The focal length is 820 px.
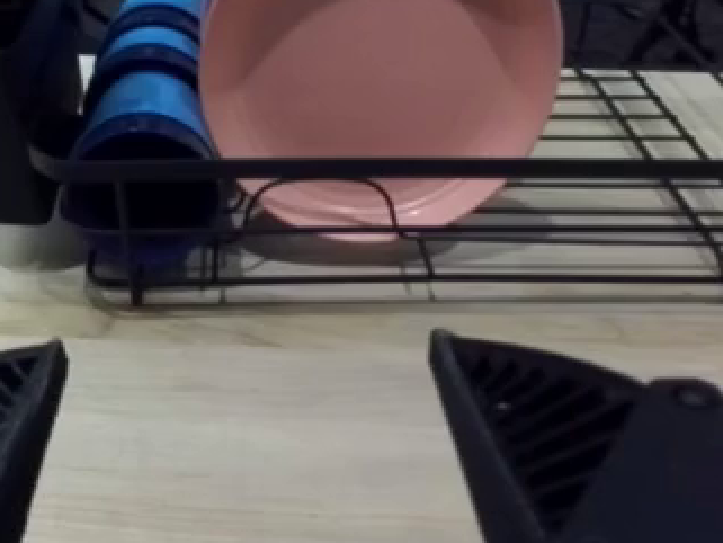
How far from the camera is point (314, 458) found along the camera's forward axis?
1.163 ft

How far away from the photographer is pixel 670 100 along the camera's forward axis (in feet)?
2.119

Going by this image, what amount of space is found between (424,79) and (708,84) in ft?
1.102

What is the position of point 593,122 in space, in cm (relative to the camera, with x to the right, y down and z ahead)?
(16.1, -10.5, 61.5)

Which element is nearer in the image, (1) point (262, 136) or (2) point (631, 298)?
(1) point (262, 136)

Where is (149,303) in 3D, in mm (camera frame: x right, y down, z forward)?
(-111, 16, 419)

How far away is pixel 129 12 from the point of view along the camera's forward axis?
1.580 feet

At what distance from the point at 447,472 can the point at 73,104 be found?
29.1cm

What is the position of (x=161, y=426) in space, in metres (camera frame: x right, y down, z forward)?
(-0.089, 0.069, 0.357)

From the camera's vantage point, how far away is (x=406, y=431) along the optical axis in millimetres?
372

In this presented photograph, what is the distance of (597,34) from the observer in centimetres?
296.0

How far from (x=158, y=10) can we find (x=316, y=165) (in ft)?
0.656

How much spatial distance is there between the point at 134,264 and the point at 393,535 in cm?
17.8

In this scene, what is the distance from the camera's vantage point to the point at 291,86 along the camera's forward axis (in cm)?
42.1

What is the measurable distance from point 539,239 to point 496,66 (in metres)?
0.112

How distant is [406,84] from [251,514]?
0.229 meters

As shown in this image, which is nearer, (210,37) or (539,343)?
(210,37)

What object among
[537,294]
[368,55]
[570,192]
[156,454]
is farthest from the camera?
[570,192]

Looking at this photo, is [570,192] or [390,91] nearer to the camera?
[390,91]

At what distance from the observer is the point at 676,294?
0.468m

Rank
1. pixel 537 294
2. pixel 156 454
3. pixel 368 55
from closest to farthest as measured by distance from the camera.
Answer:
pixel 156 454
pixel 368 55
pixel 537 294

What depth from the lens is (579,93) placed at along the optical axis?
64.8cm

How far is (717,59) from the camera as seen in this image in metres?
2.944
